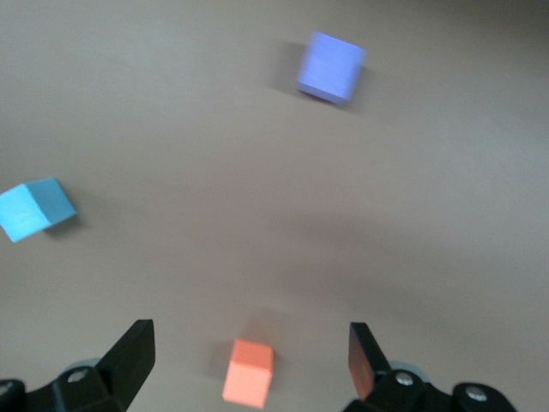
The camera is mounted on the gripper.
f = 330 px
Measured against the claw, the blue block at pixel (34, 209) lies left.
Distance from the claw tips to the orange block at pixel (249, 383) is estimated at 385mm.
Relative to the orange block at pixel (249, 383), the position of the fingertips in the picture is higher.
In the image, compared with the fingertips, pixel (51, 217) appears higher.
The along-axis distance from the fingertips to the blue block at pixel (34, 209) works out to 272mm.
